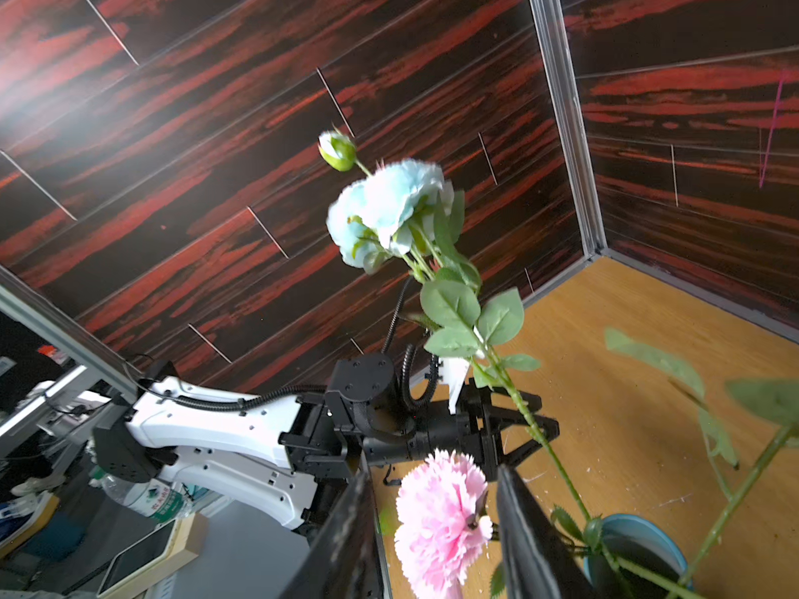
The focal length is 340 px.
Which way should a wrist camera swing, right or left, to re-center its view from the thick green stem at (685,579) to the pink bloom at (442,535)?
left
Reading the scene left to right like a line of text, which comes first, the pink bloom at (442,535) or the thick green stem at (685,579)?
the pink bloom
